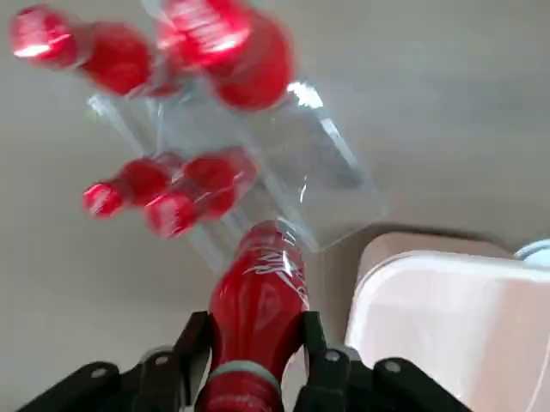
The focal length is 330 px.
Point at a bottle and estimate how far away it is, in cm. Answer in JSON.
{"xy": [109, 51], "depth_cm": 21.1}
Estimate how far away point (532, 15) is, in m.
0.37
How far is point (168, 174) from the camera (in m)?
0.34
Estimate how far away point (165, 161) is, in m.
0.35
